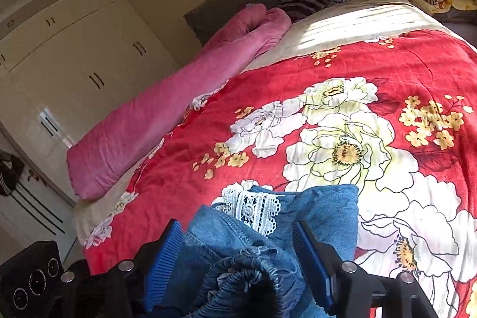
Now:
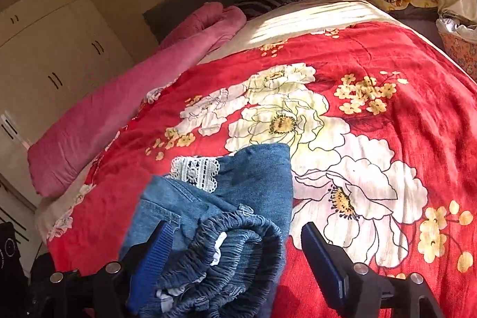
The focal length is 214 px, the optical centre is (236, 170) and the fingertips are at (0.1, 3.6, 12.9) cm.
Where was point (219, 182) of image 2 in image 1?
[279, 223]
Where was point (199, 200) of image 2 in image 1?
[248, 239]
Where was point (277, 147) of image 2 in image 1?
[346, 189]
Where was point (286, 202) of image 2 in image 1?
[348, 252]
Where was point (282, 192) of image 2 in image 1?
[346, 239]
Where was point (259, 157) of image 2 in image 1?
[326, 199]
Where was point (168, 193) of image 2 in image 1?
[217, 228]
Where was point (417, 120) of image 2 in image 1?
out of view
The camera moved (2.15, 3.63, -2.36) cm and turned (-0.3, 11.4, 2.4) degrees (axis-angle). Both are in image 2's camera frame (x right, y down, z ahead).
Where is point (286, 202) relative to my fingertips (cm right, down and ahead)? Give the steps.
Same point in image 1: (348, 252)
Lens distortion: too large to triangulate
Depth by eye: about 18.6 cm
Right of the camera = (x - centre x) * depth / focal length = (286 - 236) * 18.6 / 214 = 4.3 cm
Down from the camera = (y - centre y) * depth / focal length = (202 - 170) * 18.6 / 214 = 2.8 cm
Offset = (right, down, depth) - fingertips = (4.3, 2.8, 18.6) - (0.1, 3.6, 12.9) = (4.2, -0.8, 5.7) cm
Would closing now pinch that exact spot? no
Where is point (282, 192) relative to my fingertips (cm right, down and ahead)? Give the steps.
Same point in image 1: (346, 239)
Lens distortion: too large to triangulate
Depth by eye: about 18.7 cm
Right of the camera = (x - centre x) * depth / focal length = (282 - 236) * 18.7 / 214 = 4.0 cm
Down from the camera = (y - centre y) * depth / focal length = (192 - 170) * 18.7 / 214 = 1.9 cm
Offset = (right, down, depth) - fingertips = (4.0, 1.9, 18.7) - (0.1, 3.6, 12.9) = (3.9, -1.7, 5.8) cm
Would closing now pinch that exact spot? no
